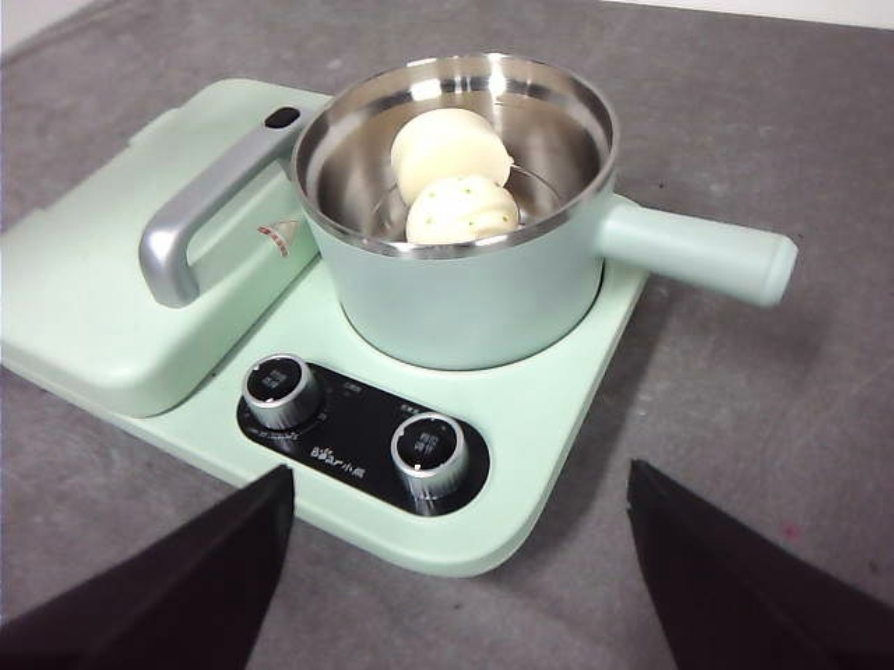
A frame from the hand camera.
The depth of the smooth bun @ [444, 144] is 33.2 cm.
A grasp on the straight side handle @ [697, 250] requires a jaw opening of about 2.8 cm.
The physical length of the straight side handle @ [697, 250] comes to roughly 7.9 cm.
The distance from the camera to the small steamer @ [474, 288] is 27.4 cm.
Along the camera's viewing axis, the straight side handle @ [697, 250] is 27.1 cm out.
